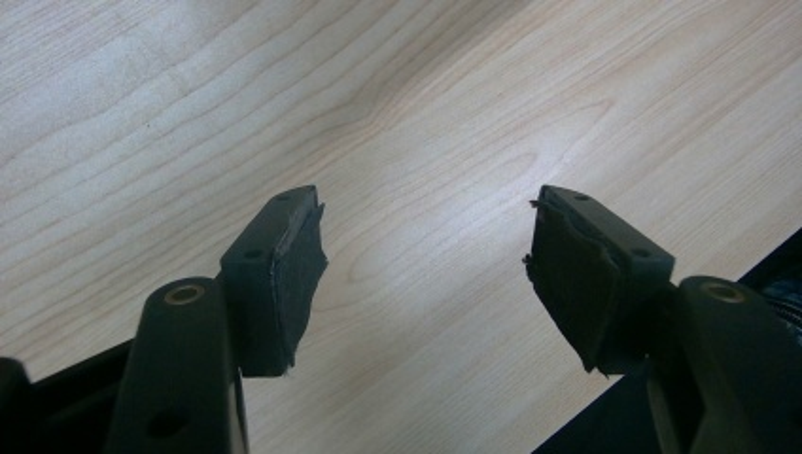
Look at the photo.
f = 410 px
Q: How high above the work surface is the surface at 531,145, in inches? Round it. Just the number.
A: 0
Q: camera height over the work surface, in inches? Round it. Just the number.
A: 7
